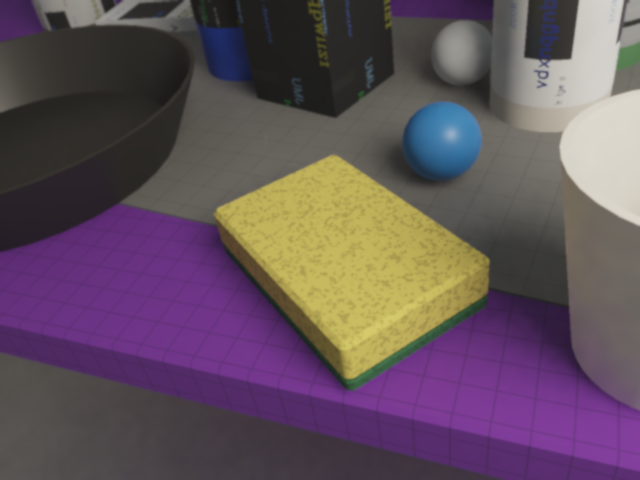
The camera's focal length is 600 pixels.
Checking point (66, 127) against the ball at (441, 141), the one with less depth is the ball at (441, 141).
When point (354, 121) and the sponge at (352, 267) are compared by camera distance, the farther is point (354, 121).
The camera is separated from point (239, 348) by 247 mm.
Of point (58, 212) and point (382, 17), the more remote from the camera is point (382, 17).
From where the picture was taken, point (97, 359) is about 269 mm away.
